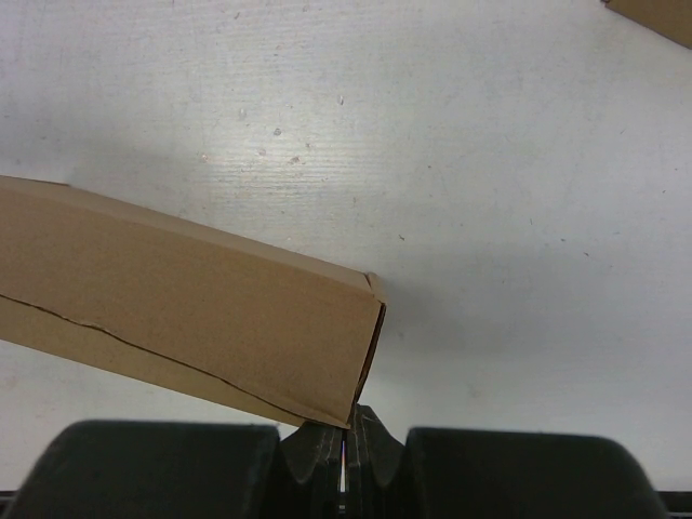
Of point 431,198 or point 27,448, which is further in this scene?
point 27,448

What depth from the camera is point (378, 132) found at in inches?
8.88

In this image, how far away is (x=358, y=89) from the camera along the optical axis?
0.224 metres

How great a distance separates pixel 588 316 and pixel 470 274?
0.069 m

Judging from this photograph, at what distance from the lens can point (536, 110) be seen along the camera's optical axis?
222mm

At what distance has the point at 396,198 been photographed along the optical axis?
228 mm

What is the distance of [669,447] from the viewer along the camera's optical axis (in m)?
0.235

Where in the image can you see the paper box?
[184, 296]

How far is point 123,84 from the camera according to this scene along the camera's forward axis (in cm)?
22.8

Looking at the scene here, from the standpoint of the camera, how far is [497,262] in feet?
0.752

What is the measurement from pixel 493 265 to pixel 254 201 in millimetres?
134

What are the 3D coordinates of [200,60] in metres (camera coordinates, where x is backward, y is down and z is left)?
(-0.225, -0.106, 0.076)

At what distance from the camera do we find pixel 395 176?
227 mm

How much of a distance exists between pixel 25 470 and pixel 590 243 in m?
0.349

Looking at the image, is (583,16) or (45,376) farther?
(45,376)

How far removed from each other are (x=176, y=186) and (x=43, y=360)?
0.129 m

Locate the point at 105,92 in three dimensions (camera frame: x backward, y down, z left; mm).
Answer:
(-228, -90, 129)
